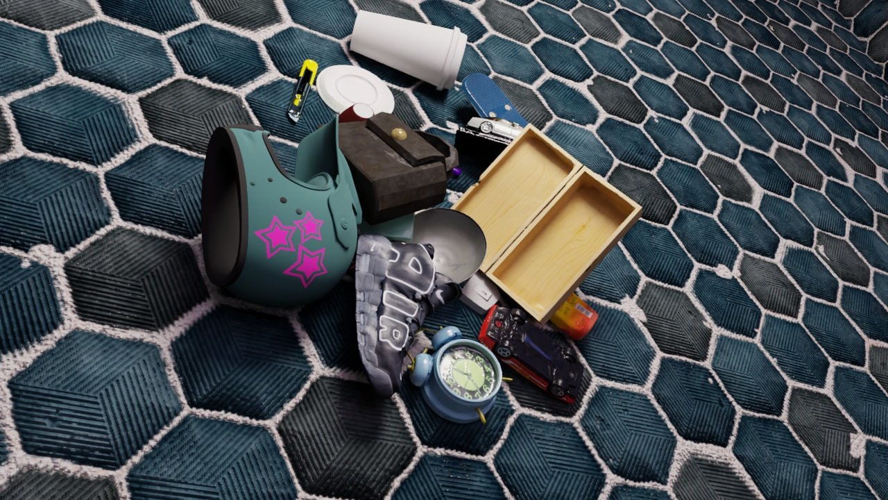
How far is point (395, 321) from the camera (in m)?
0.854
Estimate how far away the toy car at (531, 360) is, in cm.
100.6
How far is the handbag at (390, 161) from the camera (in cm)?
100.3
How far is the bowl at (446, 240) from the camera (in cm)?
103.7
